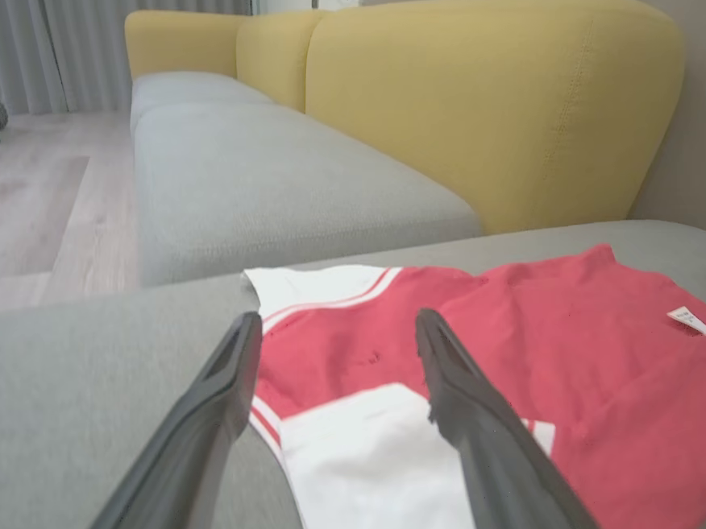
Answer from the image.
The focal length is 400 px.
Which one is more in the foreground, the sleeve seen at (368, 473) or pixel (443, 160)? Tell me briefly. The sleeve seen at (368, 473) is closer to the camera.
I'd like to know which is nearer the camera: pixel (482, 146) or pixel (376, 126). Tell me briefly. It's pixel (482, 146).
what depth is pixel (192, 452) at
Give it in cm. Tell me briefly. Approximately 6.5 centimeters.
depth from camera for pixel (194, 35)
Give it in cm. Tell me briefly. The camera is 231.3 centimeters from pixel (194, 35).
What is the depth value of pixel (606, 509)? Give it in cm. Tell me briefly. Approximately 19.2 centimeters.
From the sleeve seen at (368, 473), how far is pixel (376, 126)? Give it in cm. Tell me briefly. Close to 99.9 centimeters.
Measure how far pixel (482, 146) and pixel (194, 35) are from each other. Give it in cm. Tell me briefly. Just about 224.5 centimeters.
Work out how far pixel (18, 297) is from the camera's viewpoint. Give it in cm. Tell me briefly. Roughly 91.0 centimeters.
